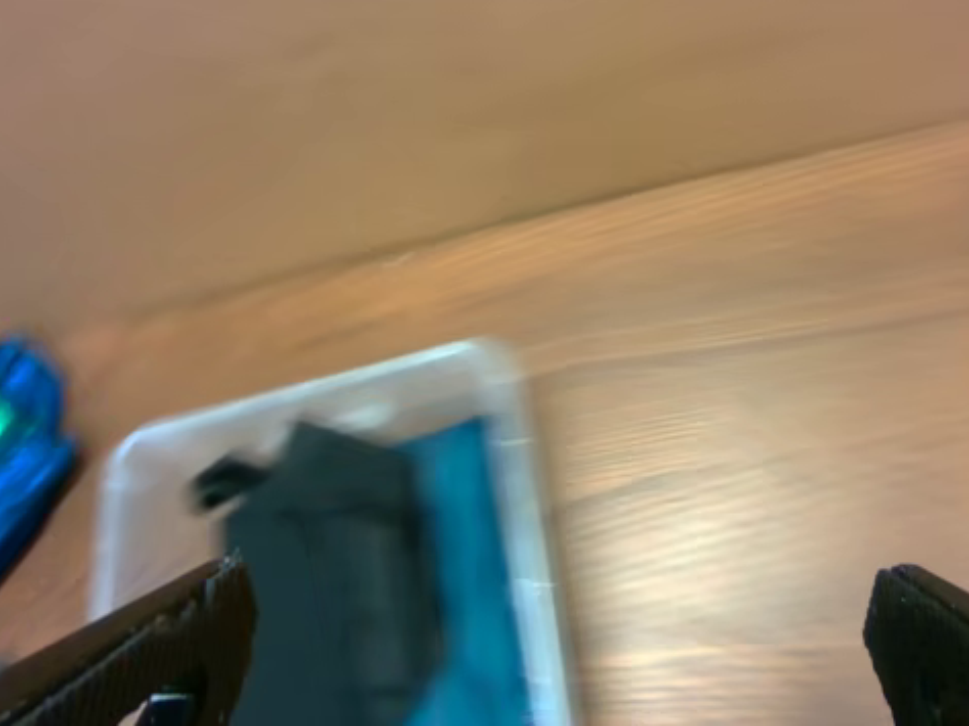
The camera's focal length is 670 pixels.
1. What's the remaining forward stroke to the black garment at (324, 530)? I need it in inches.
10in
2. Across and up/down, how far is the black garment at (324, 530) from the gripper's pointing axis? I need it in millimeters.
148mm left, 197mm down
